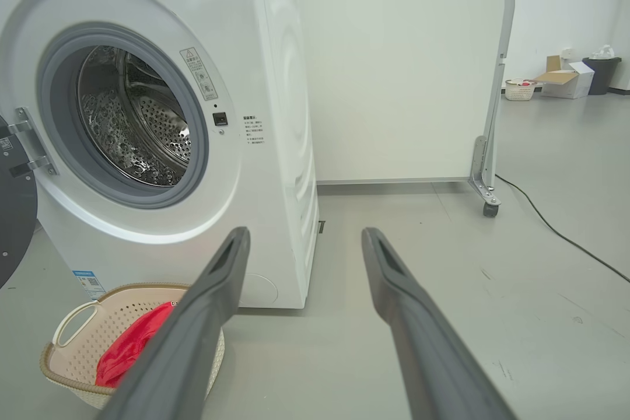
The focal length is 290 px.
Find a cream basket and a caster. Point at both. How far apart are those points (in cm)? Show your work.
Cream basket: at (72, 350), depth ~ 50.5 cm
Caster: at (490, 210), depth ~ 89.5 cm
Difference across the image ~ 105.2 cm
Depth difference = 89.5 - 50.5 = 39.0 cm
Distance = sqrt(difference across the image**2 + depth difference**2) = sqrt(105.2**2 + 39.0**2) = 112.2 cm
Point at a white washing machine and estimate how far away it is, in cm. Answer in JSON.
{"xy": [282, 116], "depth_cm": 47.6}
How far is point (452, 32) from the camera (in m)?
0.800
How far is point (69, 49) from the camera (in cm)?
43.7
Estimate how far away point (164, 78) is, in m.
0.432
